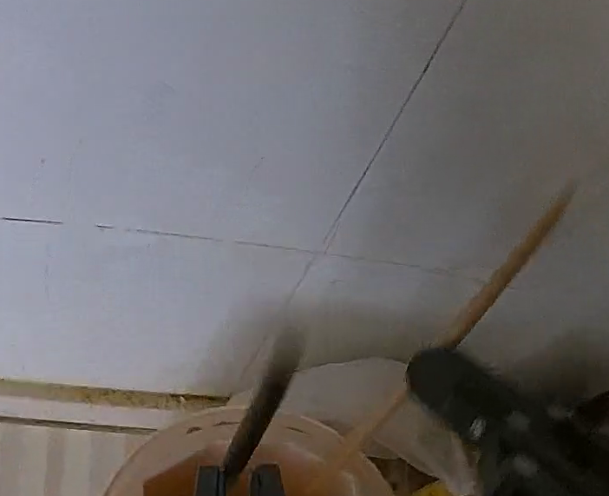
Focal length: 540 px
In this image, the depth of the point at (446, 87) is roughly 17 cm.
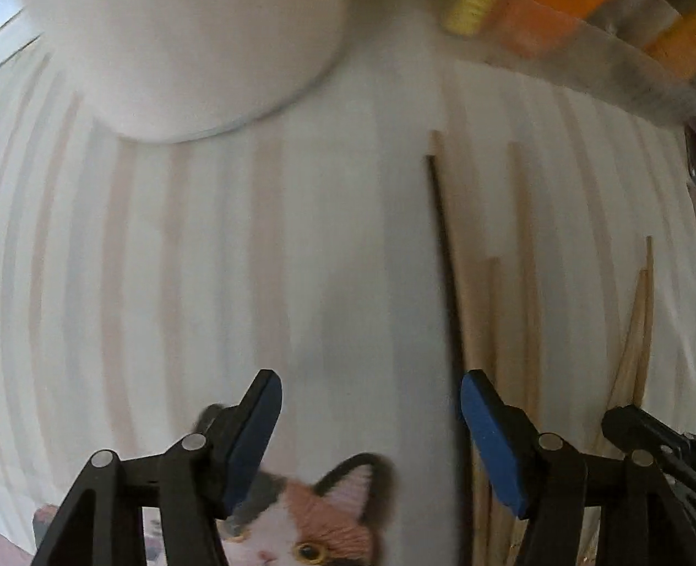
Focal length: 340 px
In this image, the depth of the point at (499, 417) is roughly 8 cm.
